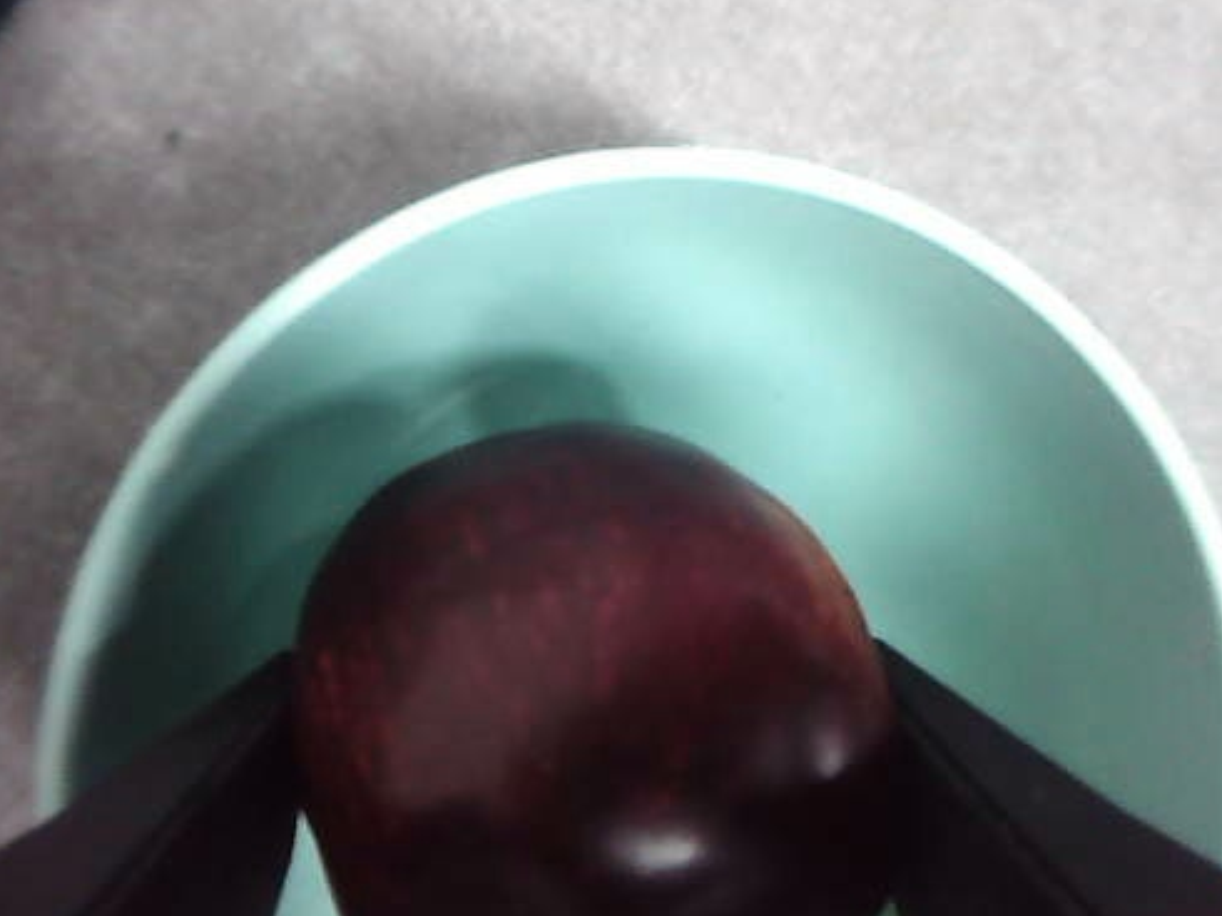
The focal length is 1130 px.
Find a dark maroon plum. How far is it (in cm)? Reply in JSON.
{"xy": [596, 715], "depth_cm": 9.3}
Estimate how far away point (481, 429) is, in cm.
15.8
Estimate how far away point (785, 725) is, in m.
0.097
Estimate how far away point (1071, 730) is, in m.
0.137
